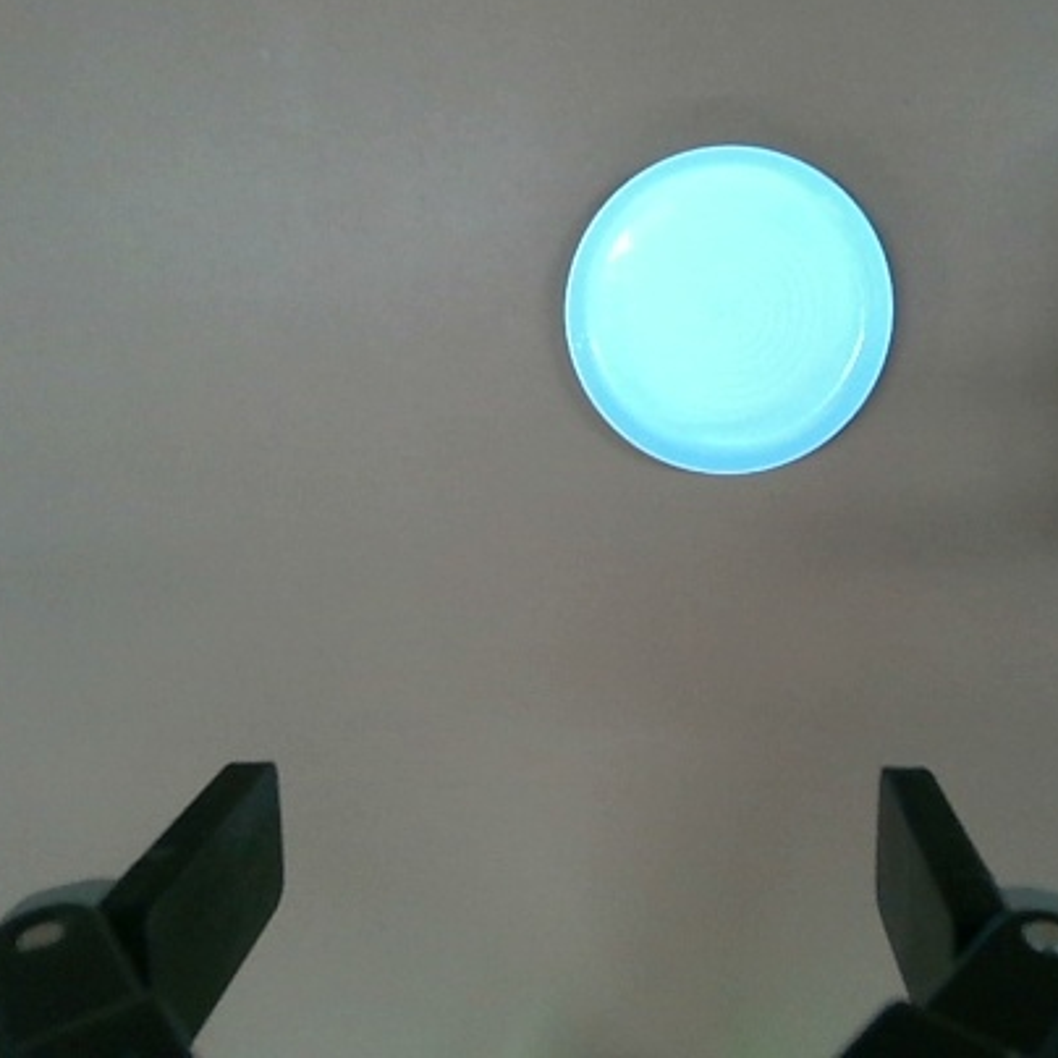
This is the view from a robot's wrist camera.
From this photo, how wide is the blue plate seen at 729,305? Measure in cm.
18.5 cm

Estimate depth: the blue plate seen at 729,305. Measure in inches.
23.1 in

